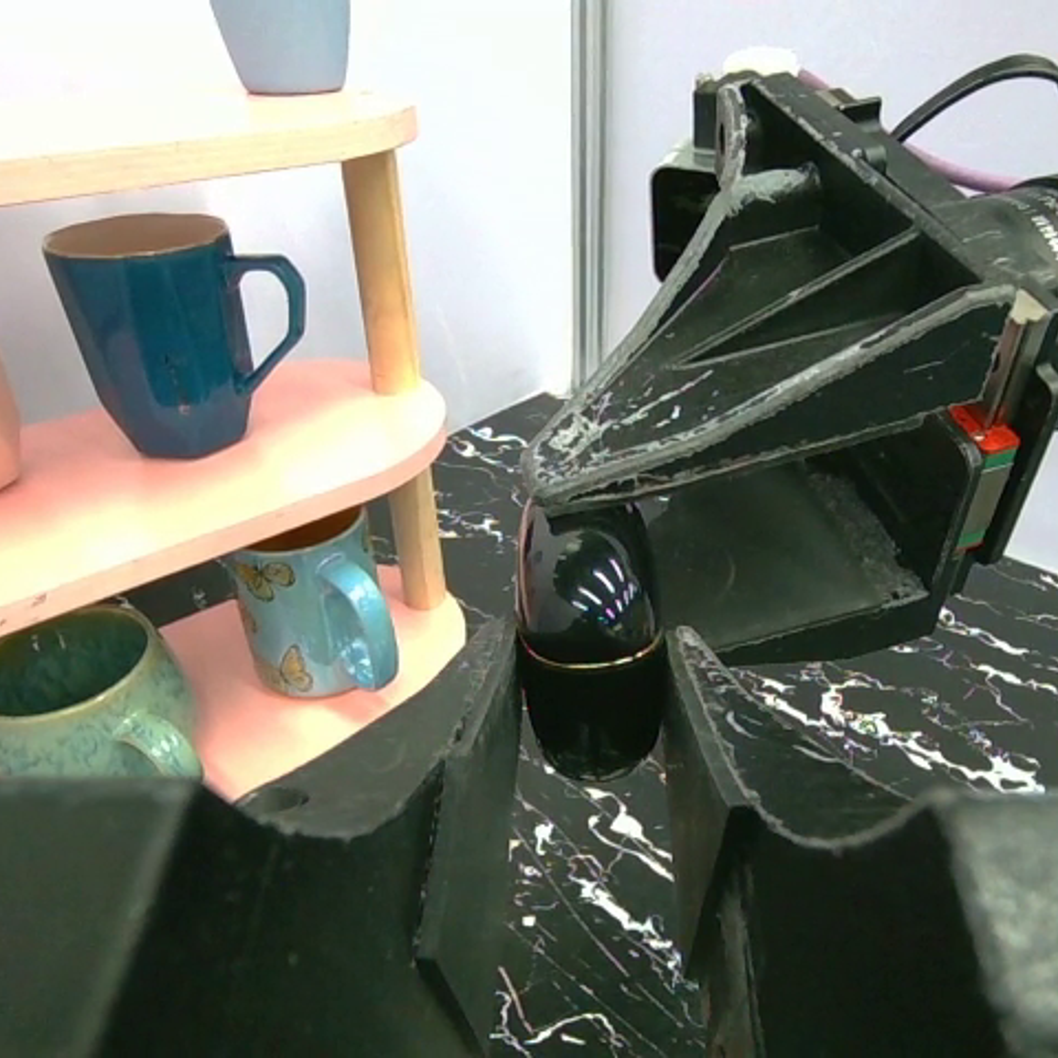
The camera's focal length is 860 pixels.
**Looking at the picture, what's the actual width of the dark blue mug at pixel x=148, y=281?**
11.2 centimetres.

